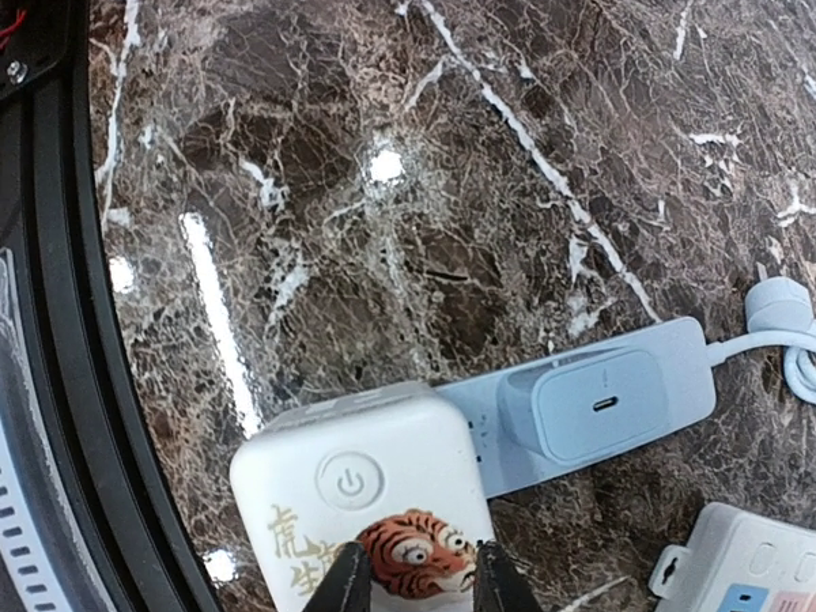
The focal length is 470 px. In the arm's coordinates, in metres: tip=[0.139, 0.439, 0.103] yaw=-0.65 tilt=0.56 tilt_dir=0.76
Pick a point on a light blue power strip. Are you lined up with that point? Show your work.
Light blue power strip: at (687, 366)
Where the gripper would land: (424, 562)
Gap right in the image ≈ 0.114 m
Gap up in the image ≈ 0.042 m
Image right, in the arm's axes = (cos(yaw), sin(yaw)) = (cos(-0.65), sin(-0.65)) = (0.796, -0.605)
Image up, in the arm's axes = (-sin(yaw), cos(yaw)) = (0.605, 0.796)
Move = gap right × image right + gap up × image up = 0.114 × (0.796, -0.605) + 0.042 × (0.605, 0.796) = (0.116, -0.036) m
Target = tip + move = (0.139, 0.439) + (0.116, -0.036) = (0.255, 0.403) m
Length of the move = √(0.116² + (-0.036)²) = 0.121 m
Lined up (within 0.02 m)? 0.121 ≥ 0.02, so no
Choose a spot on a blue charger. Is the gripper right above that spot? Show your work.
Blue charger: at (592, 401)
Where the gripper would land: (424, 562)
Gap right in the image ≈ 0.047 m
Gap up in the image ≈ 0.034 m
Image right, in the arm's axes = (cos(yaw), sin(yaw)) = (cos(-0.65), sin(-0.65)) = (0.796, -0.605)
Image up, in the arm's axes = (-sin(yaw), cos(yaw)) = (0.605, 0.796)
Move = gap right × image right + gap up × image up = 0.047 × (0.796, -0.605) + 0.034 × (0.605, 0.796) = (0.058, -0.001) m
Target = tip + move = (0.139, 0.439) + (0.058, -0.001) = (0.197, 0.438) m
Length of the move = √(0.058² + (-0.001)²) = 0.058 m
Lined up (within 0.02 m)? 0.058 ≥ 0.02, so no
